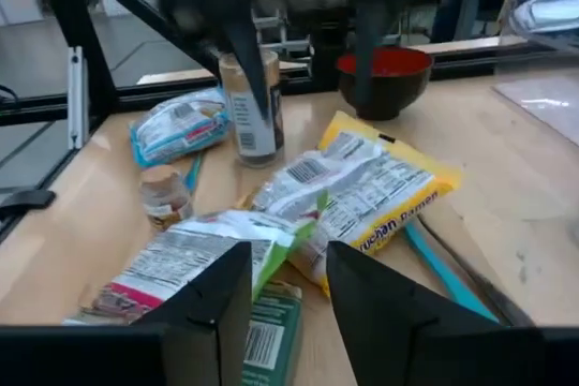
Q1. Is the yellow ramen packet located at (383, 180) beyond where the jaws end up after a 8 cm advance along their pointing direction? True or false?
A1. True.

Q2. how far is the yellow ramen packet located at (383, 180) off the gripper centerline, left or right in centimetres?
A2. Right: 8.5 cm.

